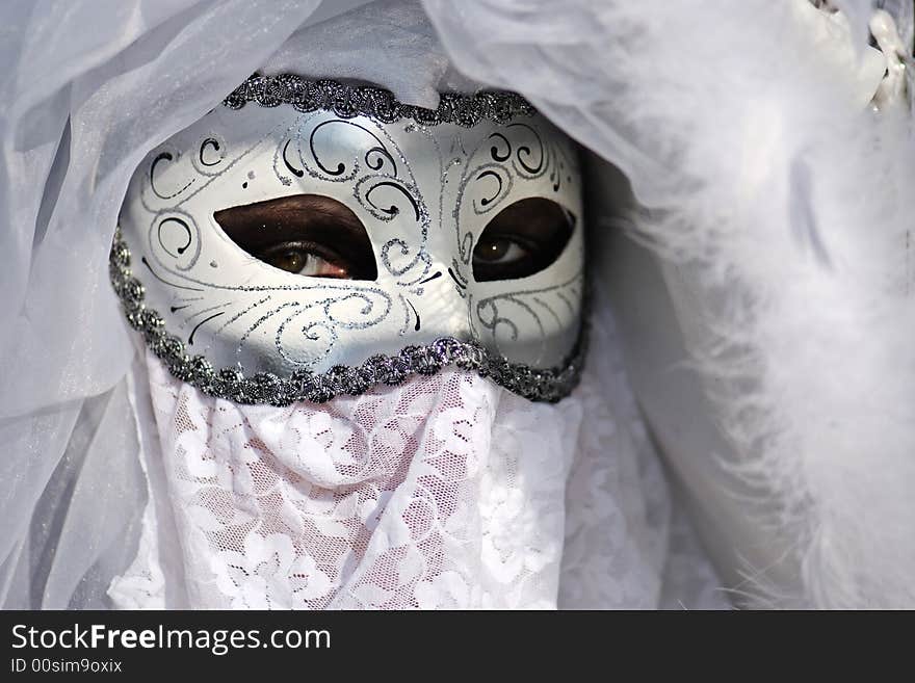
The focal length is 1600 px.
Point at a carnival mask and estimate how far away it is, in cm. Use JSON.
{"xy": [357, 242], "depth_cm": 54.9}
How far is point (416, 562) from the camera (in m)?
0.534
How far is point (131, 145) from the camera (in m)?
0.520
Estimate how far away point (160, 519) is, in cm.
56.4
